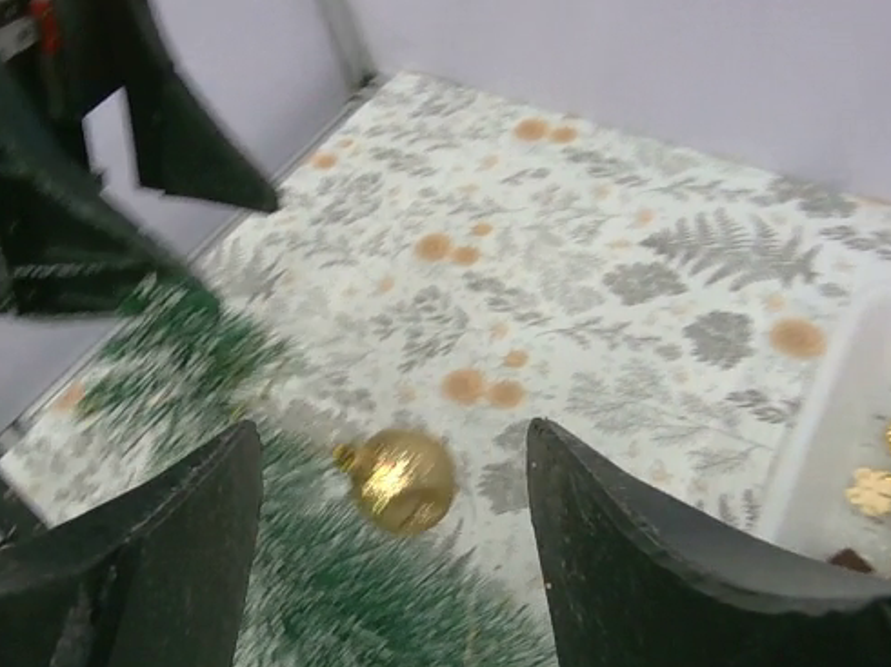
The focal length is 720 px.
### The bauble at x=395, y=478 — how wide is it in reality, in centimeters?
3.5 cm

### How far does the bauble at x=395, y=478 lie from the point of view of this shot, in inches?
9.3 in

